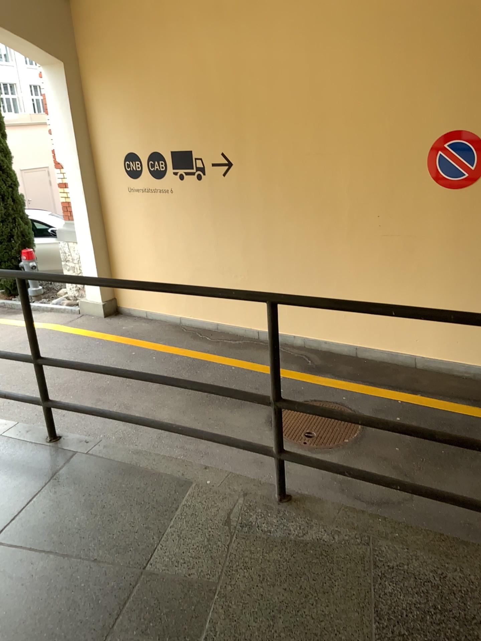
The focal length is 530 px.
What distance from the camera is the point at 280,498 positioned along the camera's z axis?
2.30 metres

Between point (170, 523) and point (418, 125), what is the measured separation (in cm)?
418

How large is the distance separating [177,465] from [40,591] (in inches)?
33.1

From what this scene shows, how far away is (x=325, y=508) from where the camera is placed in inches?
87.8

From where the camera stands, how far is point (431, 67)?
459 cm

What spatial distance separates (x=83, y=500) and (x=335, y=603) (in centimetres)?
118

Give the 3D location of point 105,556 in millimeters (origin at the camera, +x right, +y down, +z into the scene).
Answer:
(-517, 935, 2055)

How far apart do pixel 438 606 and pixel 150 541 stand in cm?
107

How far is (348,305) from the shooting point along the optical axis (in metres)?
2.02

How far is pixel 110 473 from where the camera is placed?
2547 millimetres

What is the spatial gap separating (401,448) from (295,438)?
833 mm

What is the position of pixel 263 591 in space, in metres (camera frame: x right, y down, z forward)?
(0.08, 0.97, 1.86)

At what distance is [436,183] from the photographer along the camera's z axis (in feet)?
15.8

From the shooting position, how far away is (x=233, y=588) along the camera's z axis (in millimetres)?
1877

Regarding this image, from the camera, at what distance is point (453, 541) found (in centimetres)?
204

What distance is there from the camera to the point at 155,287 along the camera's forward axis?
2256mm

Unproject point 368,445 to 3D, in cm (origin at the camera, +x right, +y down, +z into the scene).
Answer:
(100, 102, 412)
